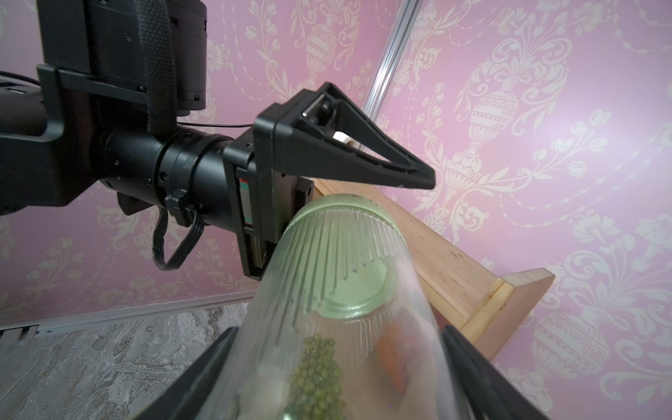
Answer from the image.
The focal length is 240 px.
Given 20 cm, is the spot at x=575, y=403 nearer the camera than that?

no

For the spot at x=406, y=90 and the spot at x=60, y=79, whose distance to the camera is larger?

the spot at x=406, y=90

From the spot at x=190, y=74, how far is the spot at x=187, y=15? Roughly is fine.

around 3 cm

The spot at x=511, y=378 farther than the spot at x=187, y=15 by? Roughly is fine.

around 29 cm

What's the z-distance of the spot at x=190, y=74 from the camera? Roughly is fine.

around 14 cm

